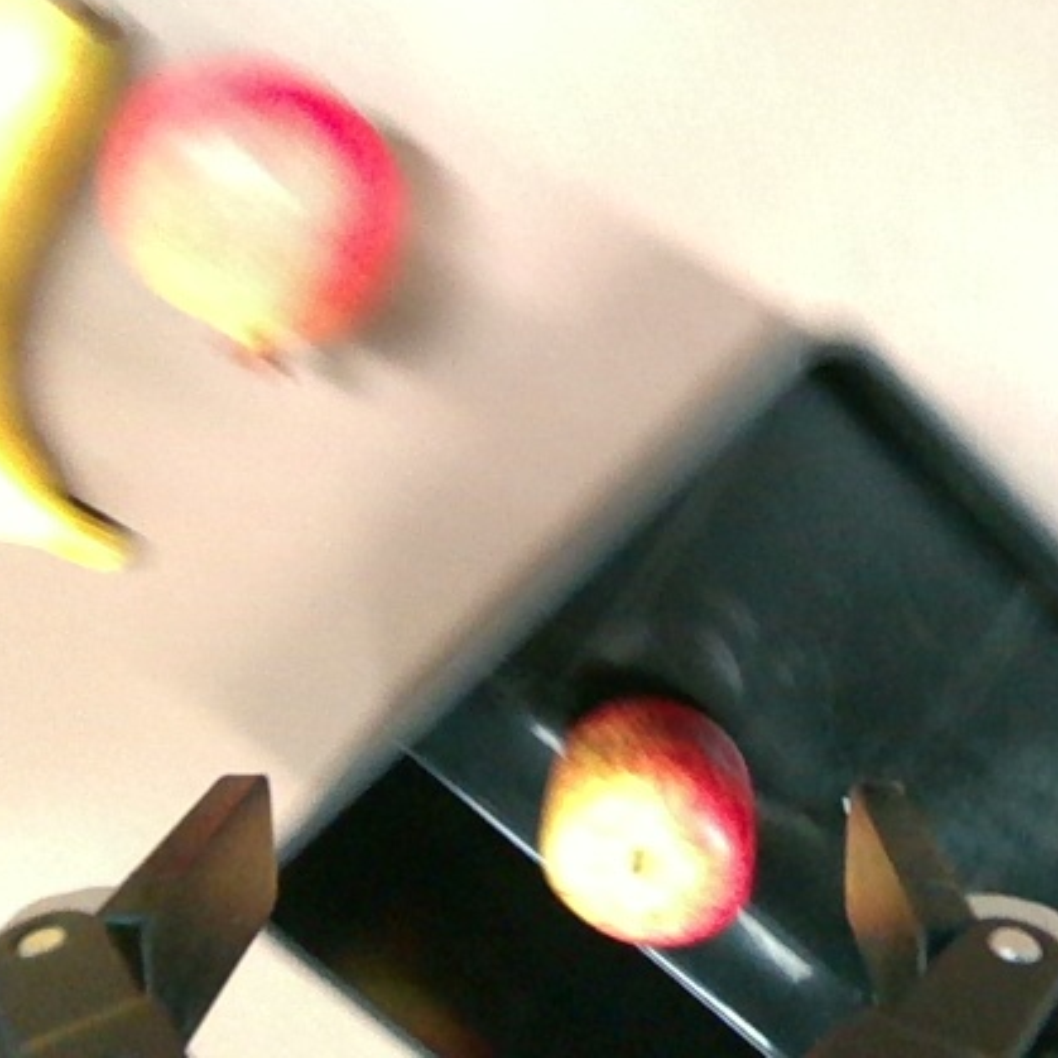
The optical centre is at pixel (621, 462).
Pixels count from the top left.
quick one: x, y, z of the apple from the camera in cm? axes x right, y down, z forward.
(0.8, 10.7, 29.2)

